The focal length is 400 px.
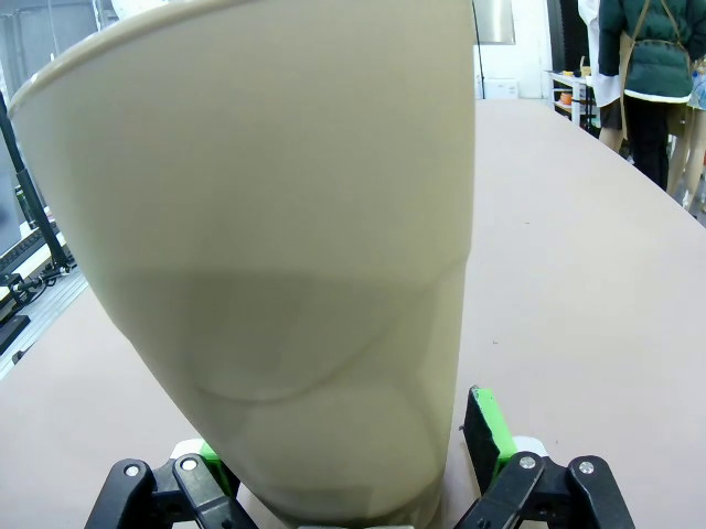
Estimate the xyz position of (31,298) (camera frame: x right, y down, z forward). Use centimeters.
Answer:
(-71.0, 4.3, 67.4)

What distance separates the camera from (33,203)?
515 mm

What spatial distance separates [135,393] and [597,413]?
9.76 inches

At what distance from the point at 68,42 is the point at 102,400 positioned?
11.519 ft

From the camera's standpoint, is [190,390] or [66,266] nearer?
[190,390]

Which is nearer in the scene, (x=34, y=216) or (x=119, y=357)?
(x=119, y=357)

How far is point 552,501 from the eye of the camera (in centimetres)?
8.3

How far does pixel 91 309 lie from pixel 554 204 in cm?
43.1

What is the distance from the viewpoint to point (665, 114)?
1236mm

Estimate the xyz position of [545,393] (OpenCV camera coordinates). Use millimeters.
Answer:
(89, 54, 168)

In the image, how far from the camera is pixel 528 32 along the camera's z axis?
3.055 meters

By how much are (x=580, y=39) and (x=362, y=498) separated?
168.03 inches

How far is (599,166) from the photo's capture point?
15.67 inches

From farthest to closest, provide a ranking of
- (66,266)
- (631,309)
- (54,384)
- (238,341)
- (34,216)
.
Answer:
(66,266) > (34,216) > (54,384) > (631,309) > (238,341)

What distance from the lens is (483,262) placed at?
26.9 centimetres

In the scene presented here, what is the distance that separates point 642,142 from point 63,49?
3.836 metres

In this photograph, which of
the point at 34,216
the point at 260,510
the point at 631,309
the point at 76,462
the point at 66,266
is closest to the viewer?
the point at 260,510

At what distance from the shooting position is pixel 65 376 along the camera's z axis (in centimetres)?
22.9

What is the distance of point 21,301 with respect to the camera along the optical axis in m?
0.654

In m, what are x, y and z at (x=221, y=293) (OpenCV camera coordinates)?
(-0.020, 0.002, 0.058)

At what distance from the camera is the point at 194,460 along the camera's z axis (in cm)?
9.5

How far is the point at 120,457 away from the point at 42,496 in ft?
0.193

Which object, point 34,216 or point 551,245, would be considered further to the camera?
point 34,216
